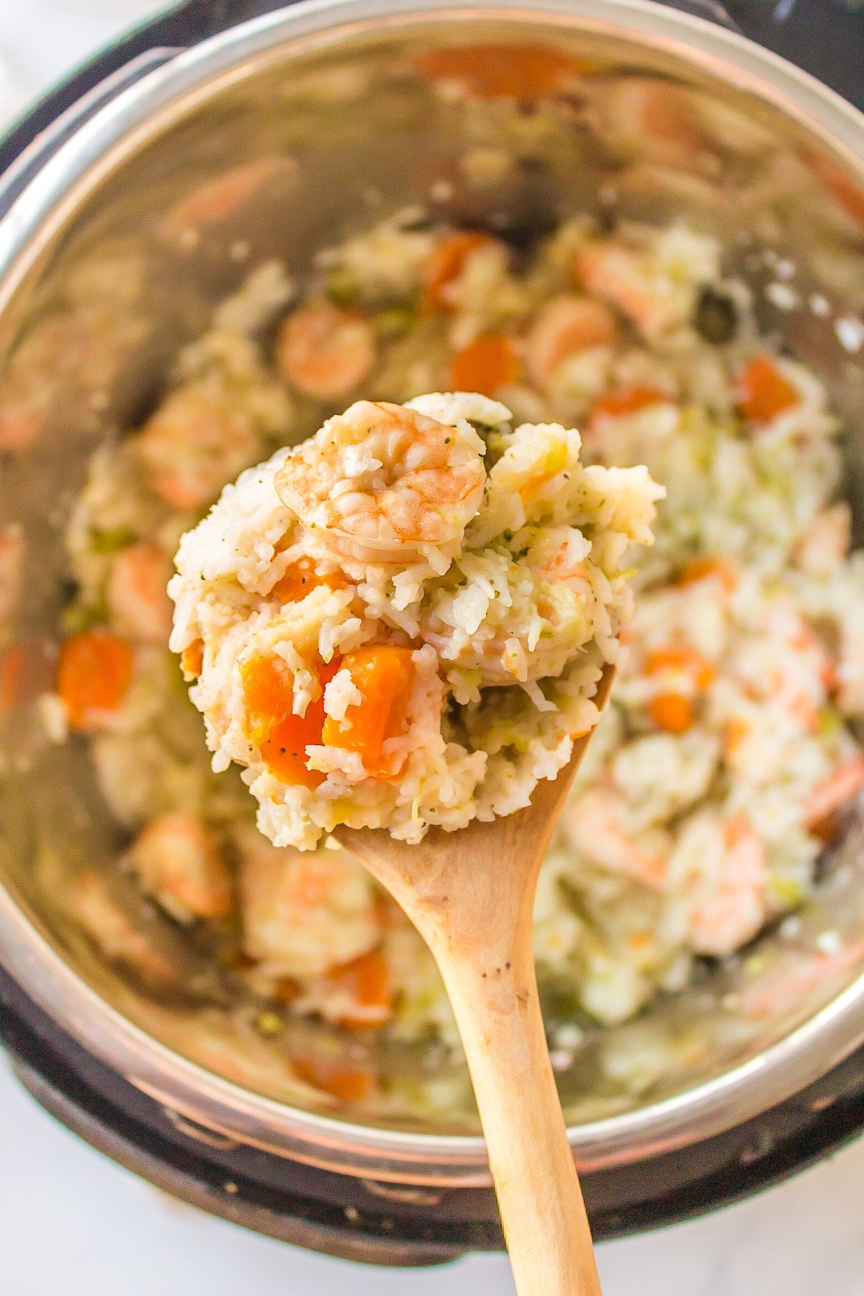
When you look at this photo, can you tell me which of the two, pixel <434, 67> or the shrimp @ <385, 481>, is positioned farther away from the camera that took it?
Pixel <434, 67>.

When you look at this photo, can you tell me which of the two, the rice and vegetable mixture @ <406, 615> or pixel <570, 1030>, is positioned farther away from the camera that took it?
Pixel <570, 1030>.

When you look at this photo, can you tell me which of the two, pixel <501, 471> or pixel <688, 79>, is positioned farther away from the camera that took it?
Pixel <688, 79>.

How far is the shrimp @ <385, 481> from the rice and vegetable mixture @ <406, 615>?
~2.2 centimeters.

